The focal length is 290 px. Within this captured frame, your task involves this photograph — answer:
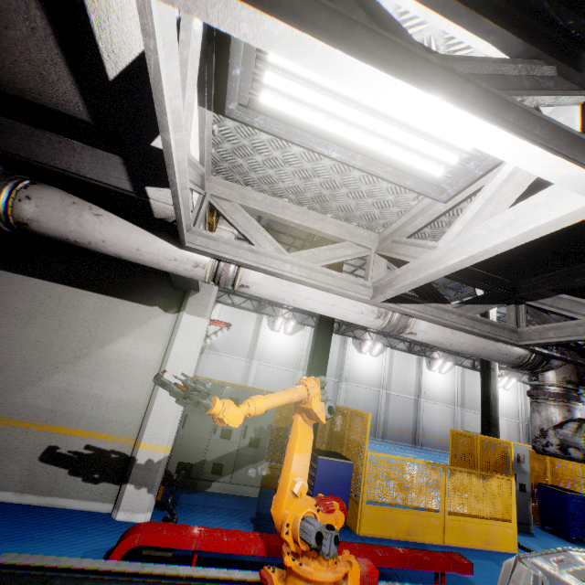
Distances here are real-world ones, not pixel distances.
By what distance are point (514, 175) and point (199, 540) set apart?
4.52 meters

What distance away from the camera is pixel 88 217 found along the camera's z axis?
8.63ft

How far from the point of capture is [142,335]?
5406mm

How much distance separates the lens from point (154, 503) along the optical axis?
15.6 ft

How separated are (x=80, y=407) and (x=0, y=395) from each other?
116 cm

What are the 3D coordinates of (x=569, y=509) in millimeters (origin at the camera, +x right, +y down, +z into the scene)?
(7832, 6129, 8258)

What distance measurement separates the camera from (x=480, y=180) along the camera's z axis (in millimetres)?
2076

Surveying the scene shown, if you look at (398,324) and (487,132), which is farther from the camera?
(398,324)

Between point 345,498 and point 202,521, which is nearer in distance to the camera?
point 202,521

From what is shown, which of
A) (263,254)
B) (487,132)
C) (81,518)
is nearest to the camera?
(487,132)

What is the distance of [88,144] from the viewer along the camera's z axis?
7.43ft

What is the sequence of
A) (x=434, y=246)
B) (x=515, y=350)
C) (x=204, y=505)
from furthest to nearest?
1. (x=204, y=505)
2. (x=515, y=350)
3. (x=434, y=246)

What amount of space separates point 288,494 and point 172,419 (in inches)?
109

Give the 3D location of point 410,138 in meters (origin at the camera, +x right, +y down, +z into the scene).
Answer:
(0.69, -0.90, 1.72)

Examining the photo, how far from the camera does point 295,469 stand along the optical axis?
10.7ft

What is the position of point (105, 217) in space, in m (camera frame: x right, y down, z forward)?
(-1.70, -0.69, 2.67)

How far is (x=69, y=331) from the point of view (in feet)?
16.8

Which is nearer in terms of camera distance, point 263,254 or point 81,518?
point 263,254

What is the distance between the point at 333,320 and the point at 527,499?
760 cm

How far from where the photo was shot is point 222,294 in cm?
2458

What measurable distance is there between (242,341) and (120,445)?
1920 cm

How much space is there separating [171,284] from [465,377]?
31.7m

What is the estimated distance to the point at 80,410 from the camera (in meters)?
4.86
